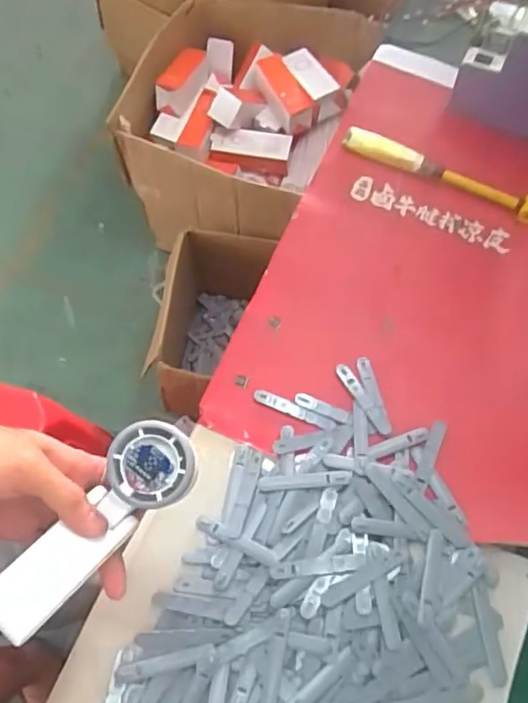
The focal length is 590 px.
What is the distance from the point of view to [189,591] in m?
0.568

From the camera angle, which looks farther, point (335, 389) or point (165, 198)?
point (165, 198)

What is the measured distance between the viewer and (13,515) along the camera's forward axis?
40.0cm

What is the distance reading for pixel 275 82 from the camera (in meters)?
1.383

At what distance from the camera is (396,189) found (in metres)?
0.791

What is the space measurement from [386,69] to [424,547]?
0.665 m

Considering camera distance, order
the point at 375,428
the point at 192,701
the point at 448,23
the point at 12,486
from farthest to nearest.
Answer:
the point at 448,23 → the point at 375,428 → the point at 192,701 → the point at 12,486

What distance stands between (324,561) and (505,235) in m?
0.472

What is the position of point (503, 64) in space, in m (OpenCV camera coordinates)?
(0.304, -0.365, 0.779)

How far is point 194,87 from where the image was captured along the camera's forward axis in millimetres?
1398

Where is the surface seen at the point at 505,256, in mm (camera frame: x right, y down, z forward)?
(301, -118, 752)

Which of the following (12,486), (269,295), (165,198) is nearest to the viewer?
(12,486)

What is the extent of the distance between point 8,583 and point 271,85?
1.284 metres

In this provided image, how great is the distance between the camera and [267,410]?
0.660m

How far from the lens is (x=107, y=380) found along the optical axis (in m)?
1.458

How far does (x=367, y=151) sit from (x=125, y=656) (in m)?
0.673

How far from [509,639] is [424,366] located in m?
0.290

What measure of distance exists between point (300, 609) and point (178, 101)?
3.944ft

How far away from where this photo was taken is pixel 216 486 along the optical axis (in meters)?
0.617

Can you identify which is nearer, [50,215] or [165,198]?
[165,198]

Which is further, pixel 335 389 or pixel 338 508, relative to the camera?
pixel 335 389

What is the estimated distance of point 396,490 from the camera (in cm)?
60.7

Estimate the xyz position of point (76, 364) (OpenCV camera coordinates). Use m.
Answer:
(-0.480, 0.035, 1.489)
